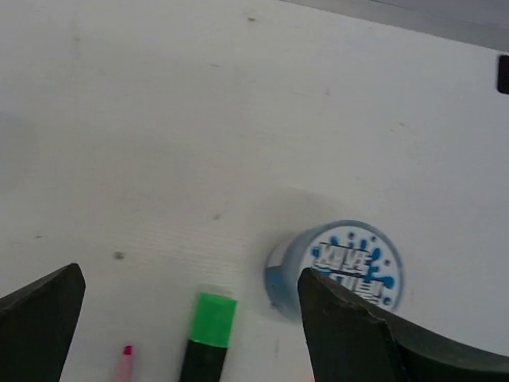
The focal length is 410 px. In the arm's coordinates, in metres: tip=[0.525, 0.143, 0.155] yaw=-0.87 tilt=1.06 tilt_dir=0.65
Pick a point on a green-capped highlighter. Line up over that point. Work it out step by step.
Green-capped highlighter: pixel (214, 311)
Spot straight below the gripper: (179, 288)
Error right in the image: about 0.023 m
Error up in the image: about -0.016 m
Image right, in the arm's axes = (cos(yaw), sin(yaw)) = (cos(-0.87), sin(-0.87)) = (0.645, -0.764)
Image up, in the arm's axes = (-sin(yaw), cos(yaw)) = (0.764, 0.645)
Move = error right * image right + error up * image up = 0.023 * (0.645, -0.764) + (-0.016) * (0.764, 0.645) = (0.003, -0.028) m
New position = tip + move = (0.525, 0.143) + (0.003, -0.028) = (0.528, 0.115) m
Length of the move = sqrt(0.003^2 + (-0.028)^2) = 0.028 m
Lined up already (within 0.02 m)? 0.028 >= 0.02, so no
